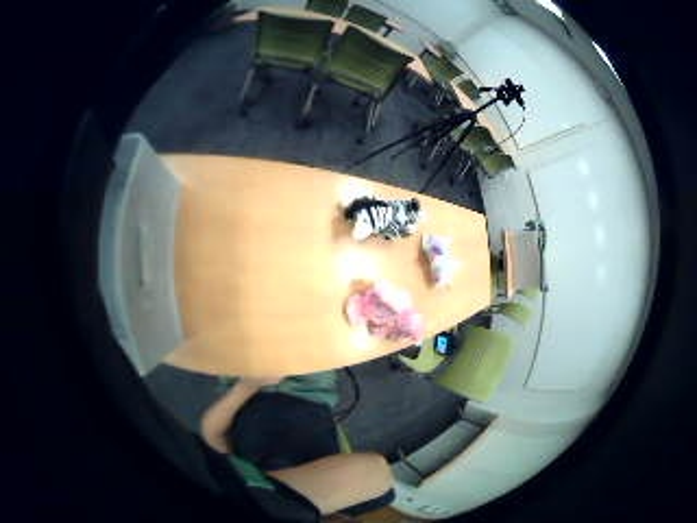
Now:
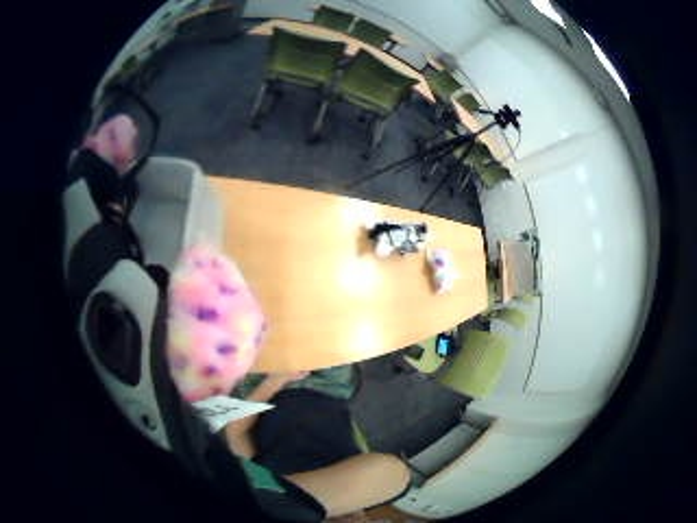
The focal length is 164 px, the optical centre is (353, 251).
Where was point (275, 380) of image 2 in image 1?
[248, 382]
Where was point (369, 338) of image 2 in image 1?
[348, 339]
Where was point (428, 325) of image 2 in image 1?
[423, 323]
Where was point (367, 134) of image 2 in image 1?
[361, 118]
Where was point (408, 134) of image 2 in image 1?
[406, 119]
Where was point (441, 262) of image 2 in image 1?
[438, 250]
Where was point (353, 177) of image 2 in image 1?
[345, 162]
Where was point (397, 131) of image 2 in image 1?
[394, 117]
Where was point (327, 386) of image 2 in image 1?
[308, 389]
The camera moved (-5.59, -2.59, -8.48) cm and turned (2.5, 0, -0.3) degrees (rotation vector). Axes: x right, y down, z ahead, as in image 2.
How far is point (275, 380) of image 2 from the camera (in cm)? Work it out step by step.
In image 1: (248, 382)
Lens distortion: too large to triangulate
Depth by eye ≈ 39.9 cm
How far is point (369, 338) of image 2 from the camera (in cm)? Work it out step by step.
In image 1: (348, 339)
Lens distortion: too large to triangulate
Depth by eye ≈ 43.1 cm
